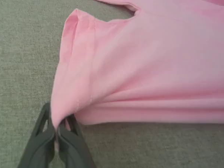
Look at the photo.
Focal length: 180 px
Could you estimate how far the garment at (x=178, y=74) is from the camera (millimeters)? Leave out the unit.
159
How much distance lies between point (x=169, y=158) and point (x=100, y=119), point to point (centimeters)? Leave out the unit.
5.4
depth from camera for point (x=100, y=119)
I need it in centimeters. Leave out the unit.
13.2
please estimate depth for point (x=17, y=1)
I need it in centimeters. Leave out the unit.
21.7
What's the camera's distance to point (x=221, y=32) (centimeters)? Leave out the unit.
22.5
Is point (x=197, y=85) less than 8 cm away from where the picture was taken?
nope
